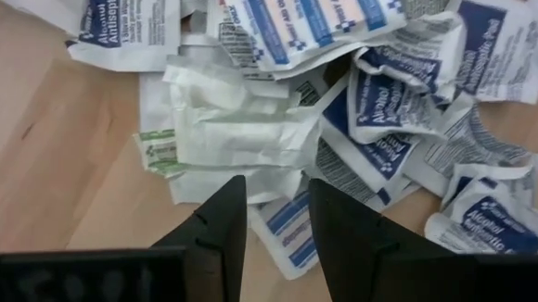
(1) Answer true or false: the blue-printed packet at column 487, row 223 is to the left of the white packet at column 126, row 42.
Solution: False
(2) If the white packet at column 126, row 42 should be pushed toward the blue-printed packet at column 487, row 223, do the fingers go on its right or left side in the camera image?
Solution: Left
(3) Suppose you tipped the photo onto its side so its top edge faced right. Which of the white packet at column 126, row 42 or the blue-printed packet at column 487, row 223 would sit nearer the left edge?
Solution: The blue-printed packet
